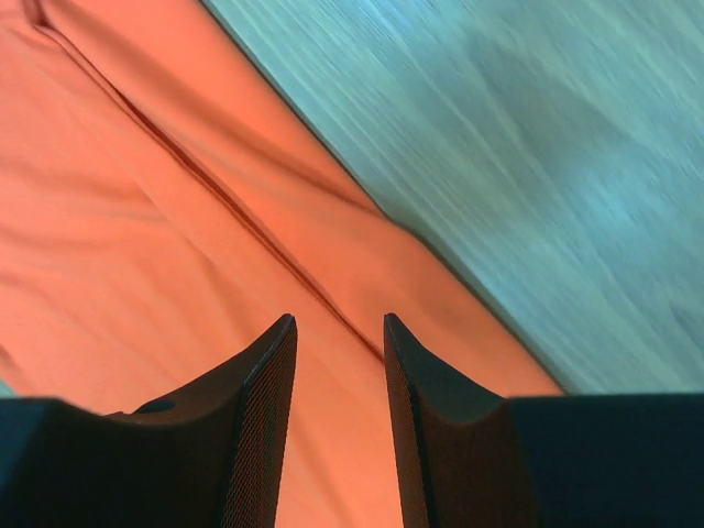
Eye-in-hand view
**For the folded strip @ <165, 220> and the spot at <491, 64>, which is farther from the camera?**
the folded strip @ <165, 220>

